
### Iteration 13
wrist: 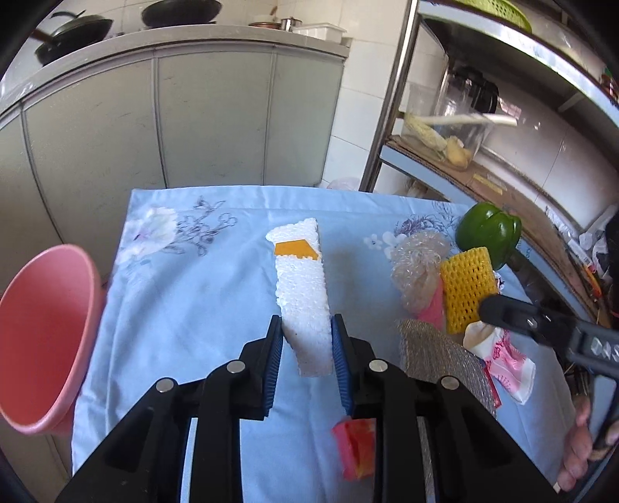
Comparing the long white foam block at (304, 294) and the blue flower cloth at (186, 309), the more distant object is the blue flower cloth.

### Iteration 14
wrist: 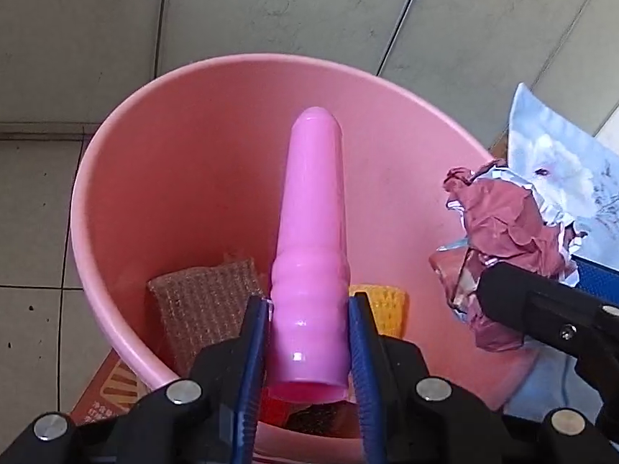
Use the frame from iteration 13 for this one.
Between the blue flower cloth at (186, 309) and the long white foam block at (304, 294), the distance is 10.7 centimetres.
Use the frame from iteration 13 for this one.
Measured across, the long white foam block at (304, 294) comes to 2.7 centimetres.
